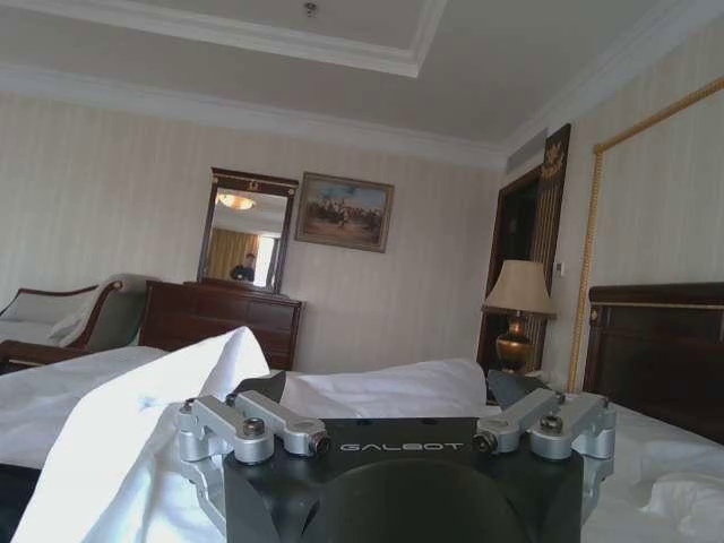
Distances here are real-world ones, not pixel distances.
I'd like to know the distance between the spot at pixel 651,501 and the spot at pixel 222,256.
Answer:
343cm
Estimate the distance between the camera and the spot at pixel 350,195.
Answer:
395cm
Tell me the distance from the viewpoint to the spot at pixel 72,350.
Answer:
187cm
